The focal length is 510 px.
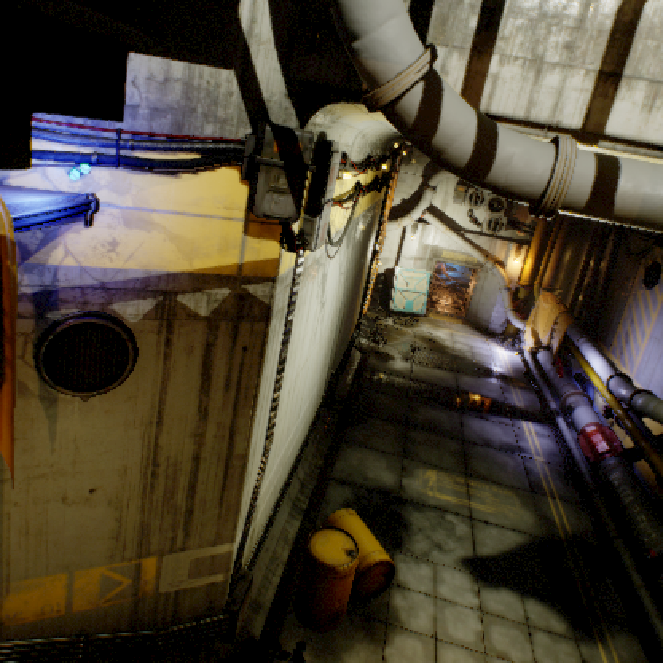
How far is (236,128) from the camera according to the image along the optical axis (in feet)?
14.4

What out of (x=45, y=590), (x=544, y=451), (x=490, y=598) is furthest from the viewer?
(x=544, y=451)

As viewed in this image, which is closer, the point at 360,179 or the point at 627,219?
the point at 627,219

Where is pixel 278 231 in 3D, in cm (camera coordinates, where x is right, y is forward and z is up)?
(-53, 495, 99)

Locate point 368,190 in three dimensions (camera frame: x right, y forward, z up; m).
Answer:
(0.81, 10.79, 3.08)

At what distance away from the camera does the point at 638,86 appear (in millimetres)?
3917

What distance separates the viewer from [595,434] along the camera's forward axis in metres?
13.6

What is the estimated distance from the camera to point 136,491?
5.51m

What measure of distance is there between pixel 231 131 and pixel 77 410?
2.96 metres

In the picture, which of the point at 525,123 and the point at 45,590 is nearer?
the point at 525,123

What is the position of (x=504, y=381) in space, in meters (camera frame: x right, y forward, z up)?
(5.94, 17.72, -1.66)

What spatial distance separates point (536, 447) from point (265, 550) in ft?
27.7

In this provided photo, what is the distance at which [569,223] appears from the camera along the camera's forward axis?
20113mm

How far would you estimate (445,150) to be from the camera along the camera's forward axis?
377 centimetres

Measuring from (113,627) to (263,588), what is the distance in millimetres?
2661

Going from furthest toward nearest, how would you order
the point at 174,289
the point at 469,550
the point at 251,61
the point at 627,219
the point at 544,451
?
the point at 544,451
the point at 469,550
the point at 174,289
the point at 251,61
the point at 627,219

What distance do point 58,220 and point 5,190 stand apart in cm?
40

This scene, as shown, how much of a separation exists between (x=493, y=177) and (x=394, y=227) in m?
18.2

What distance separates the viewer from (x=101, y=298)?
4550mm

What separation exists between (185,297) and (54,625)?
12.7ft

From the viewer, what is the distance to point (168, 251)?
15.1ft

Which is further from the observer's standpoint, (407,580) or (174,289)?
(407,580)

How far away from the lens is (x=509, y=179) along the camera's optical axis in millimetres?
3800
